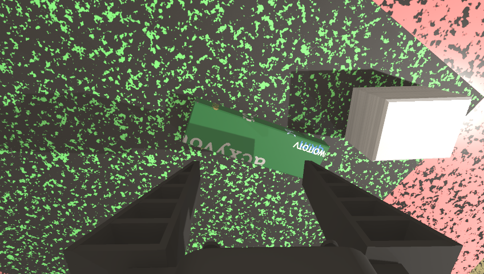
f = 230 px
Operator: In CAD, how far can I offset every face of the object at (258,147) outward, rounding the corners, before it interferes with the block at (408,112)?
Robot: ~16 mm
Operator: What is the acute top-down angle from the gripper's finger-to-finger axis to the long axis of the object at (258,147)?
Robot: ~20°
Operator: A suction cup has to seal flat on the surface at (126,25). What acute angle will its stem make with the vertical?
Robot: ~0°
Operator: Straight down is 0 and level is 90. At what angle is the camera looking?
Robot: ~23°
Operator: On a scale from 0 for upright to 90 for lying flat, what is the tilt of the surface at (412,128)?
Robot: ~90°
